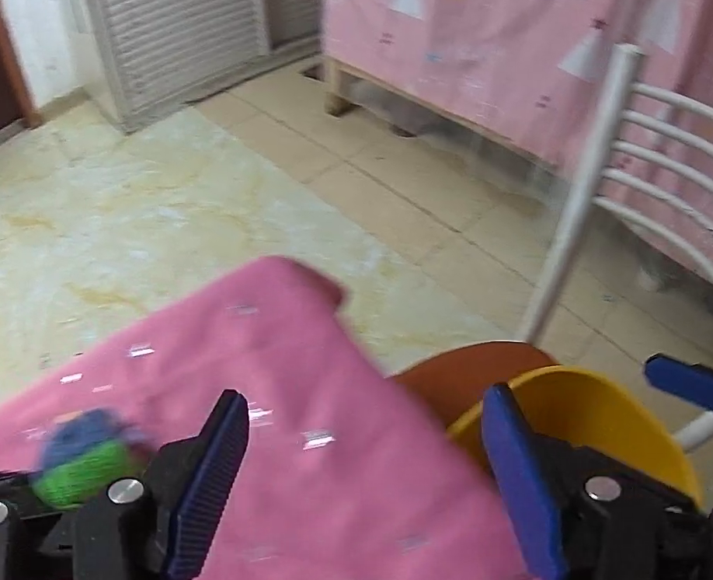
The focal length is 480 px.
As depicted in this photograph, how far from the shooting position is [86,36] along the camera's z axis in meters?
1.475

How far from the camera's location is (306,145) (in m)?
1.675

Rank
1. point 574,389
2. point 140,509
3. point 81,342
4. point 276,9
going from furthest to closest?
point 276,9 > point 81,342 > point 574,389 > point 140,509

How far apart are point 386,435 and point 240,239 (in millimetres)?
1215

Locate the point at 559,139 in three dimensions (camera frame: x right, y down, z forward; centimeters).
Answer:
(54.0, -39.8, 114.5)

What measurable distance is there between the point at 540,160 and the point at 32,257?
163.2 cm

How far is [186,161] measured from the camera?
1629 mm

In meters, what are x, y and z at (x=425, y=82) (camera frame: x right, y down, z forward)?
(0.212, -0.641, 1.368)

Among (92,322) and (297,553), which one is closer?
(297,553)

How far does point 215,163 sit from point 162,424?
5.005 feet

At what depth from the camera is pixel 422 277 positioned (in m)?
1.287

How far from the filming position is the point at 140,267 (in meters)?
1.312

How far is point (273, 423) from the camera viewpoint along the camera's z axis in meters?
0.243

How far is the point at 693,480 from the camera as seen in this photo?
1.002ft

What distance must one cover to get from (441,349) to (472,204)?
0.559m

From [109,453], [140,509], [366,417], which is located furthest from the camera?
[366,417]

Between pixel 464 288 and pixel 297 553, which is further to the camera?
pixel 464 288

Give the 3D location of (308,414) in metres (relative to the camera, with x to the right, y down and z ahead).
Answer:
(-0.025, 0.066, 0.247)

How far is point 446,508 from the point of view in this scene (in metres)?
0.214

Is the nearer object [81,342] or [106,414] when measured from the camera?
[106,414]

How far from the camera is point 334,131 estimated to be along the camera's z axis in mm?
1729

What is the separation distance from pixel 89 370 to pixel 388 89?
4.811 ft

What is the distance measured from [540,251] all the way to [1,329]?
5.438 ft
